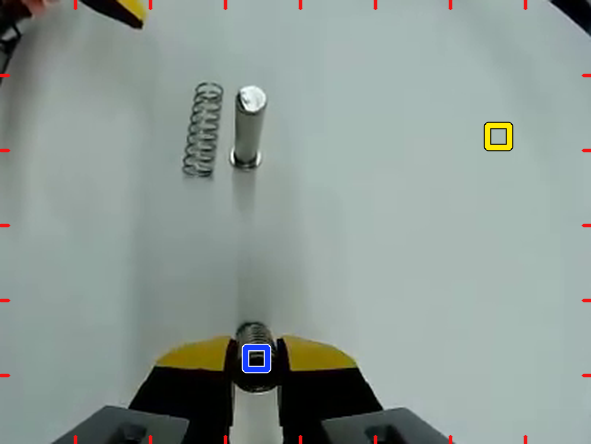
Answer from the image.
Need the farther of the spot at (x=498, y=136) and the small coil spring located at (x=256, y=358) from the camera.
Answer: spot at (x=498, y=136)
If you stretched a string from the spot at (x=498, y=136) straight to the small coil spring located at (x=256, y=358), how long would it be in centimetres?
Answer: 23.6
